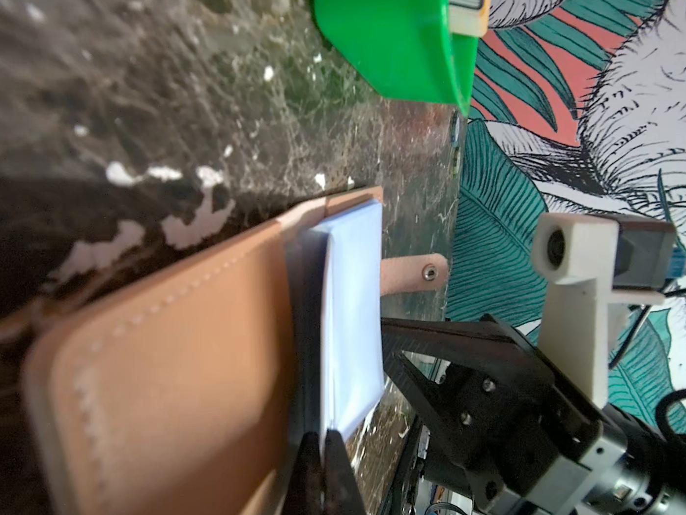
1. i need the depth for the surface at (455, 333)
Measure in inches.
7.5in
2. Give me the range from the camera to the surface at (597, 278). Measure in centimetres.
16.2cm
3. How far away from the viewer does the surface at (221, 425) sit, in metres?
0.073m
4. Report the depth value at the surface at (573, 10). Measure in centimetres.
53.6cm
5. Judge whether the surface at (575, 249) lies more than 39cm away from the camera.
No
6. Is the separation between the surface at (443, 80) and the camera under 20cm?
Yes
